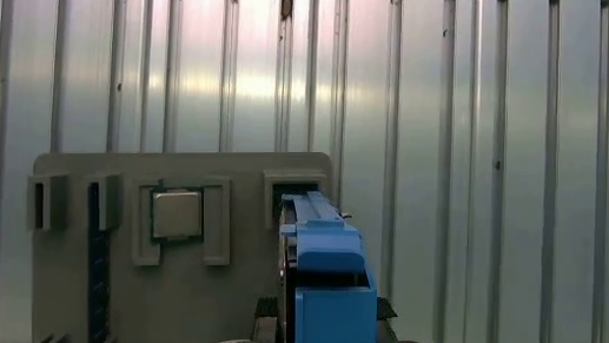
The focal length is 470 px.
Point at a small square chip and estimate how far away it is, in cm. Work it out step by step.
Pixel: (177, 215)
Endpoints: (152, 214), (202, 214)
Size in the image = 202 - 152 = 50 px
Actual size: about 3.2 cm
Distance = focal length * actual size / size in the image = 470 * 3.2 / 50 = 30.1 cm
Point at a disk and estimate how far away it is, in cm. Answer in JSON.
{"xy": [328, 298], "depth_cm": 12.1}
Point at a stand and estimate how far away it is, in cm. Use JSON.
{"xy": [187, 298], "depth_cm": 32.1}
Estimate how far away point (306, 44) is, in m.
0.340
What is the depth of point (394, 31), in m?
0.347
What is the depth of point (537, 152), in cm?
34.4
